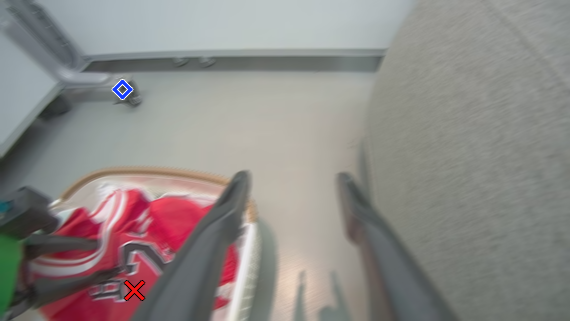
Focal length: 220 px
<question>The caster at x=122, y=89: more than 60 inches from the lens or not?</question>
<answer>no</answer>
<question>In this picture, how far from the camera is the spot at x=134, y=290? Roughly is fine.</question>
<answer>10 inches</answer>
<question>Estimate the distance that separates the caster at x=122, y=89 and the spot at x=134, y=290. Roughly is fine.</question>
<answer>24 inches</answer>
